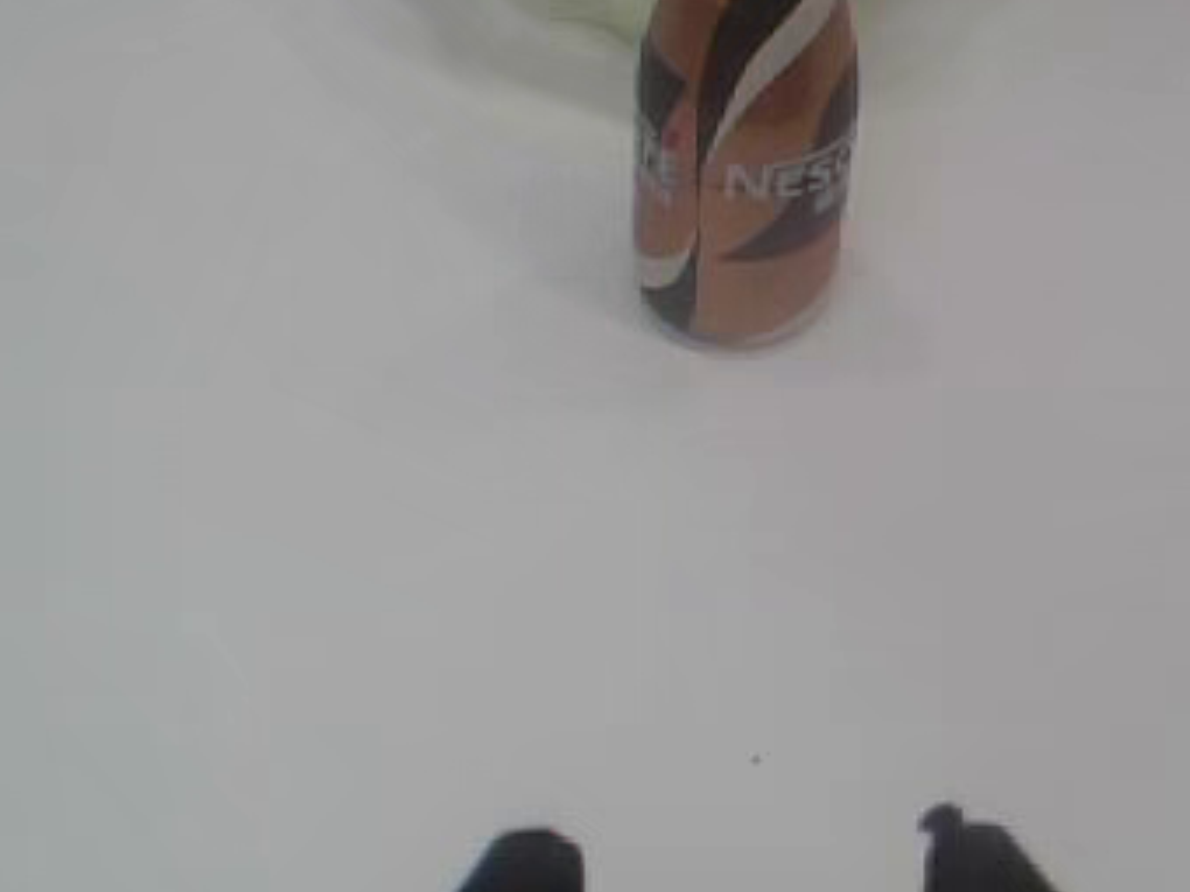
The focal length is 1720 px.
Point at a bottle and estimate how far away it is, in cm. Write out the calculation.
Position in the image: (754, 47)
Opposite edges: (654, 27), (853, 33)
Size in the image = √((853 − 654)² + (33 − 27)²) = 199 px
Real size ≈ 4.8 cm
Distance from the camera = focal length × real size / size in the image = 1720 × 4.8 / 199 = 41.5 cm
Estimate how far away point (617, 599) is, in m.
0.425
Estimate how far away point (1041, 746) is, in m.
0.406
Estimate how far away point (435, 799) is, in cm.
39.0
